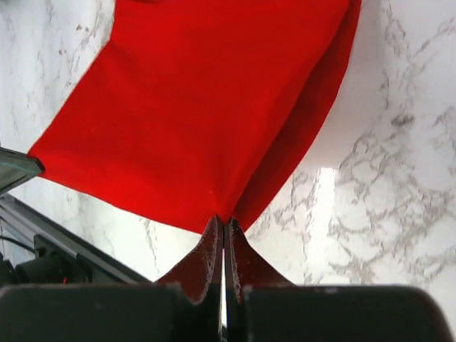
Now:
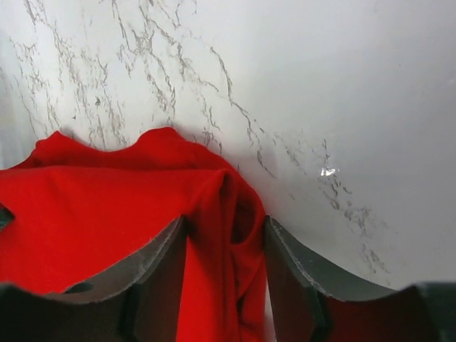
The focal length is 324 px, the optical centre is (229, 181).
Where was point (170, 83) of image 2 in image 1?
out of view
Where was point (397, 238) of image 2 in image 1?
out of view
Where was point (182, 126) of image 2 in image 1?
out of view
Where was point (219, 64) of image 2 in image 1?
out of view
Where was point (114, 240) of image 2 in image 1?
out of view
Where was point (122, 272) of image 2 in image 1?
on the gripper
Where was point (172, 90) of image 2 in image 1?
out of view
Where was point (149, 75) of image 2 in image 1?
out of view
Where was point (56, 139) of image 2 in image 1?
out of view
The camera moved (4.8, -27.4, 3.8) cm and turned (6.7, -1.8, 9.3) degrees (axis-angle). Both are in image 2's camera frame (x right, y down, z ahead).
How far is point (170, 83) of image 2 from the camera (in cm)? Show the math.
Same point in image 1: out of view, so can't triangulate
Depth ≈ 17.8 cm
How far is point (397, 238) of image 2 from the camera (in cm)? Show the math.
Same point in image 1: out of view, so can't triangulate
Depth ≈ 11.9 cm
